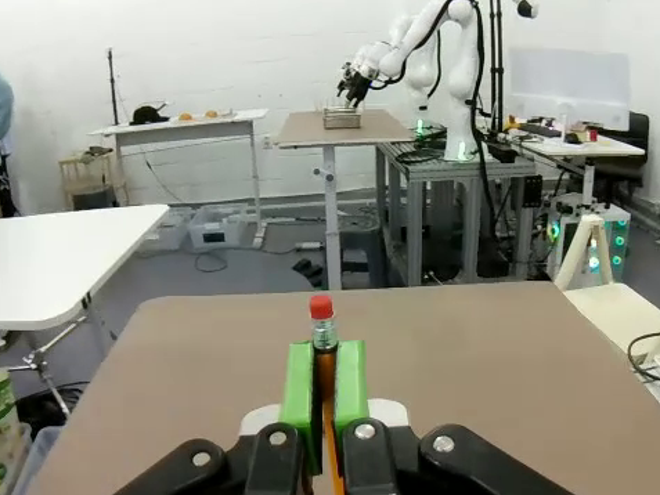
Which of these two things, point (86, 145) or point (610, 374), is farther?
point (86, 145)

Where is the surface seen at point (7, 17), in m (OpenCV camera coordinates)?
(-2.795, -1.993, 3.391)

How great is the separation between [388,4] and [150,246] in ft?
8.39

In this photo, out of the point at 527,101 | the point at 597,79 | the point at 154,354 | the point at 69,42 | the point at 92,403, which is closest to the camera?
the point at 92,403

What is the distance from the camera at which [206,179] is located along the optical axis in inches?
157.33

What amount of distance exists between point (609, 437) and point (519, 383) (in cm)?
11.6

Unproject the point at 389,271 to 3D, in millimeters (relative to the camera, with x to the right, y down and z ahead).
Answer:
(309, 126, 2590)

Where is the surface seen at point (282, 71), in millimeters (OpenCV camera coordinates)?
(-363, -1364, 3710)

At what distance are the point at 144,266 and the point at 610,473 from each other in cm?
316.4

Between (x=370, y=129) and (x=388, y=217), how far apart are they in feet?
2.17

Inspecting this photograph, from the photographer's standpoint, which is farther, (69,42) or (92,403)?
(69,42)

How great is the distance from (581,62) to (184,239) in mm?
2721

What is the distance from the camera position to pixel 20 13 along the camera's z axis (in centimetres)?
339.2

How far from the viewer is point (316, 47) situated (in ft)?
11.99

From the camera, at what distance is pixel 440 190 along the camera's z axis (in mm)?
2756

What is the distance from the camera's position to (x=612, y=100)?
1.95 metres

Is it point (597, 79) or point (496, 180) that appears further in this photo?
point (496, 180)

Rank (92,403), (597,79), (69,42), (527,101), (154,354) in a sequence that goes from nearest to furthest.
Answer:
(92,403), (154,354), (597,79), (527,101), (69,42)

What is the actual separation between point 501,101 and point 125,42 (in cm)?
289.9

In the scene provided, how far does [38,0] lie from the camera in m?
3.37

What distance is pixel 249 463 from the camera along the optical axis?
10.2 centimetres

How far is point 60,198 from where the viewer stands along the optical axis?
13.006 feet

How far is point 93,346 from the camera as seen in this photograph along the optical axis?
7.326ft
